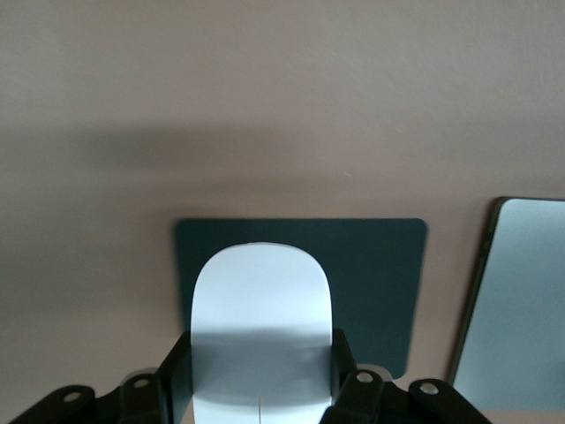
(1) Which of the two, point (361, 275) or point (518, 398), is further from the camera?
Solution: Point (518, 398)
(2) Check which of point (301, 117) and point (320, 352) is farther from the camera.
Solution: Point (301, 117)
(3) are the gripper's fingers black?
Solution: yes, the gripper's fingers are black.
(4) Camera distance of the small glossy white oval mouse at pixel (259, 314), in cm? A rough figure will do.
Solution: 15 cm
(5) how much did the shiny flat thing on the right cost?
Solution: can't tell from the photo
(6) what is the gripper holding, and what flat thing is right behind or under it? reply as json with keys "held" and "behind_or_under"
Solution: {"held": "white mouse", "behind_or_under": "dark rectangular pad with rounded corners"}
